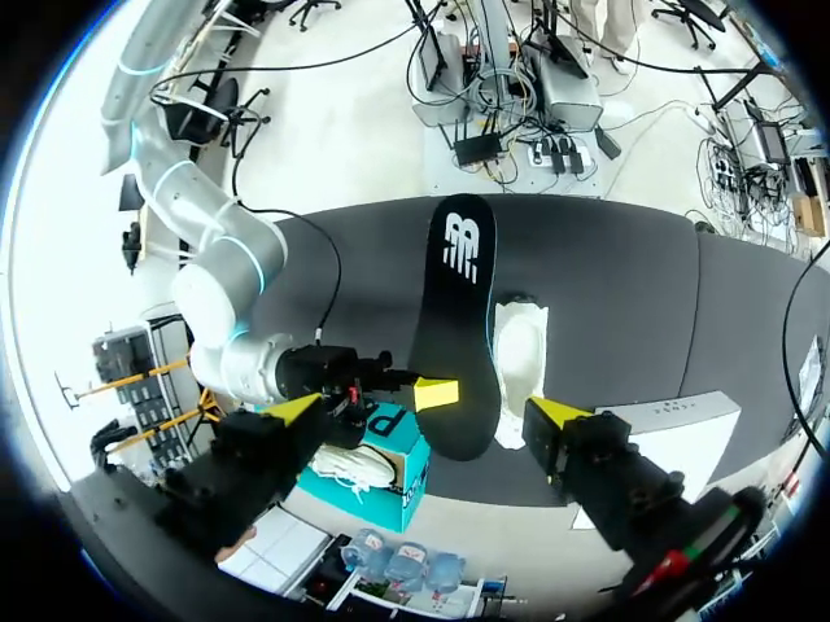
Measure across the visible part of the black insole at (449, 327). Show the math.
True size ≈ 6.3 cm
Edge pixels: (417, 328), (489, 327)
Size in the image = √((489 - 417)² + (328 - 327)²) = 72 px
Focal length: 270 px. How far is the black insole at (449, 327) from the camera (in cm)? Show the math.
Distance = focal length × true size / size in the image = 270 × 6.3 / 72 = 23.6 cm
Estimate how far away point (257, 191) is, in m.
1.615
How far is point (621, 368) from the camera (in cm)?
40.9
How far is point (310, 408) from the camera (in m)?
0.089
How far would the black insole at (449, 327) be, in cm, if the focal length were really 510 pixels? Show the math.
Distance = focal length × true size / size in the image = 510 × 6.3 / 72 = 44.6 cm
